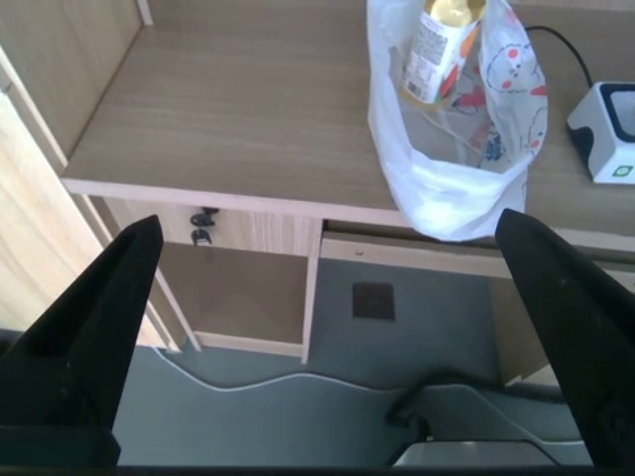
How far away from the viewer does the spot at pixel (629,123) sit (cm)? approximately 52.5 centimeters
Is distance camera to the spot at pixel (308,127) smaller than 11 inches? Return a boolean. false
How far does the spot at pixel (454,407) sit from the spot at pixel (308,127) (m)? approximately 0.838 meters
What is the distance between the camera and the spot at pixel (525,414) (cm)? approximately 109.1 centimeters
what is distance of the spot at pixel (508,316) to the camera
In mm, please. approximately 1129 millimeters
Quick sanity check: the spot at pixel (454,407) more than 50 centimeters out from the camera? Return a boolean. true
